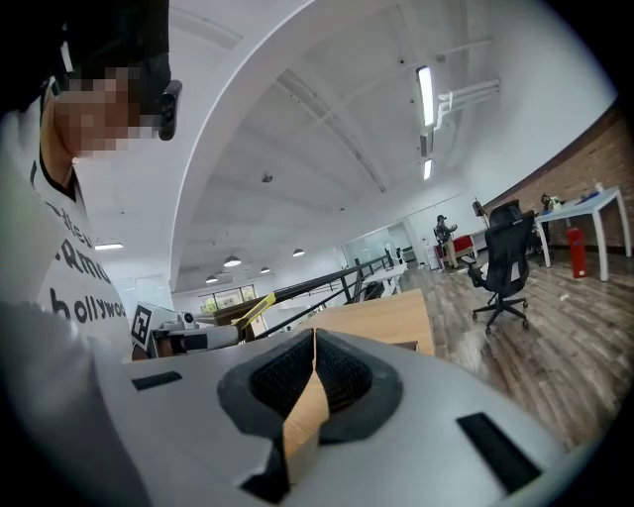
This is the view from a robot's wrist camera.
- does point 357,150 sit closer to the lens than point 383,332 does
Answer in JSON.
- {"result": false}
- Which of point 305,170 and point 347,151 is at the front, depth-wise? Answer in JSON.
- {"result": "point 347,151"}
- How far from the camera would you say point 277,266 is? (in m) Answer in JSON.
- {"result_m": 6.19}
